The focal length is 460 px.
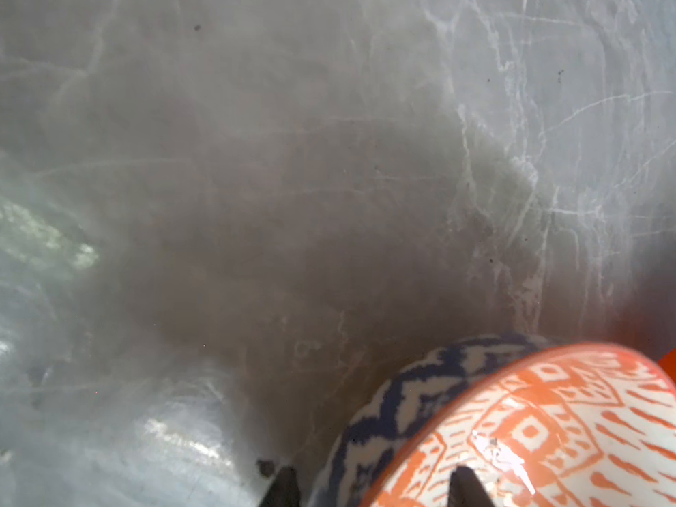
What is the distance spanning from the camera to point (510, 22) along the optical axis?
0.444 feet

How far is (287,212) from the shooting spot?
12.4 cm

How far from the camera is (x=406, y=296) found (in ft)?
0.468

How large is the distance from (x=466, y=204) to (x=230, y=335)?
3.14 inches

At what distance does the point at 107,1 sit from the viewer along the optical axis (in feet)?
0.331

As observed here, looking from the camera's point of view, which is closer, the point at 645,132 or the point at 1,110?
the point at 1,110

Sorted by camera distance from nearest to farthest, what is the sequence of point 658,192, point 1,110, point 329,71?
1. point 1,110
2. point 329,71
3. point 658,192

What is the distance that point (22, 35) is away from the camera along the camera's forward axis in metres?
0.098

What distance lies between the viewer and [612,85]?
15.5cm

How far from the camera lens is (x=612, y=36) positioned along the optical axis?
150 mm

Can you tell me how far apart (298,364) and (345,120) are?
0.066 meters

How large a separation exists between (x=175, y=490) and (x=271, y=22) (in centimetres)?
11.6

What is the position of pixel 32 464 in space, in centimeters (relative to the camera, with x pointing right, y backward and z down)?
(-7.0, -11.6, 4.6)

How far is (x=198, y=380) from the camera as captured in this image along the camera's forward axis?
12.5 centimetres

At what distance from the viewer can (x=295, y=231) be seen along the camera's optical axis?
0.413 feet

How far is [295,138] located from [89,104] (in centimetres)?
4.6

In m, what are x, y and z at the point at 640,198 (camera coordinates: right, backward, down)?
(0.121, -0.172, -0.021)

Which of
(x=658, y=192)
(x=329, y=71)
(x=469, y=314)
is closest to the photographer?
(x=329, y=71)

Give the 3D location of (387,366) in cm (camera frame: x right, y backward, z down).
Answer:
(1.6, -14.5, 3.3)

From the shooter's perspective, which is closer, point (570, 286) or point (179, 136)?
point (179, 136)

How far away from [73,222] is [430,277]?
9.6cm

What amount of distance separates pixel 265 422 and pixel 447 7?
4.84 inches

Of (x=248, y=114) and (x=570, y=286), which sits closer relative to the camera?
(x=248, y=114)
